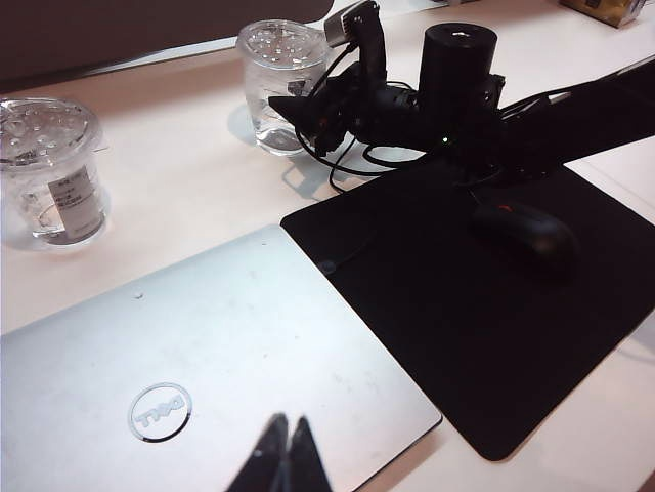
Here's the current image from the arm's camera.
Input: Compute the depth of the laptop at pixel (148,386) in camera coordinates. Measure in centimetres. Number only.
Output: 32.6
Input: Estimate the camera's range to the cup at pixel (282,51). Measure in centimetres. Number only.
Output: 46.0
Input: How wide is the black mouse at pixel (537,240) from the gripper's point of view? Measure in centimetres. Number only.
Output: 5.7
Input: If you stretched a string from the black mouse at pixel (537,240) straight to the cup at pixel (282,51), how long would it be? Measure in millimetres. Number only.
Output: 310
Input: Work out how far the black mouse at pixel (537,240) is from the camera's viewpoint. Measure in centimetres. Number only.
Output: 45.4
